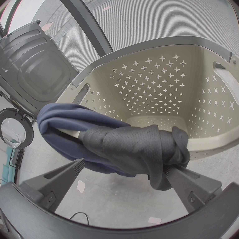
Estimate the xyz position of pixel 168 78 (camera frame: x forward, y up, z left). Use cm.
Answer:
(22.3, 13.5, -16.3)

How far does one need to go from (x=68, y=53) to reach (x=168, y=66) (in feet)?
3.591

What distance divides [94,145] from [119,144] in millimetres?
32

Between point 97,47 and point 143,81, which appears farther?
point 97,47

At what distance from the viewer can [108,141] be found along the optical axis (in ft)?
0.265

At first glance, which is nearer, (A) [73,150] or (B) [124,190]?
(A) [73,150]

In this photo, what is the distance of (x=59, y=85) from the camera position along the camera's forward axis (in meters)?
0.380

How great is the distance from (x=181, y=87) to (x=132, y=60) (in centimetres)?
19.2

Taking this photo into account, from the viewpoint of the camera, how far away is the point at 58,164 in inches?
21.82

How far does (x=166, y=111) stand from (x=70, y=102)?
0.405 m

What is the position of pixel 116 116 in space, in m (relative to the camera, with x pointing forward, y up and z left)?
(0.397, 0.016, 0.016)

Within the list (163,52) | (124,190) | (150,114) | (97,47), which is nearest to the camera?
(163,52)

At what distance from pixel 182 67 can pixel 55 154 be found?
1.082 meters

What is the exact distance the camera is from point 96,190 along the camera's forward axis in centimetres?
33.2

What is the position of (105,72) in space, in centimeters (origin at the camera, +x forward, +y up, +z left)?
(26.8, 17.3, 5.3)

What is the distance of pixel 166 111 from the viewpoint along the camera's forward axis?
36.4cm

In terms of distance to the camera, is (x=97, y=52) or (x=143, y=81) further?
(x=97, y=52)

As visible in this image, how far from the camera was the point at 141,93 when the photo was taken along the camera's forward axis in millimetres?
320

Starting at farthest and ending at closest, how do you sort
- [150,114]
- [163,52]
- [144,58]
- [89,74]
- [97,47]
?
[97,47] → [150,114] → [89,74] → [144,58] → [163,52]

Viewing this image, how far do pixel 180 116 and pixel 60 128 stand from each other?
0.453 meters

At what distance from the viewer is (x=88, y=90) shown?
0.259m

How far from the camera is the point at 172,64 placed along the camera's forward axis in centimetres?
18.1

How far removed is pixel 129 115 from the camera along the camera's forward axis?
1.532ft
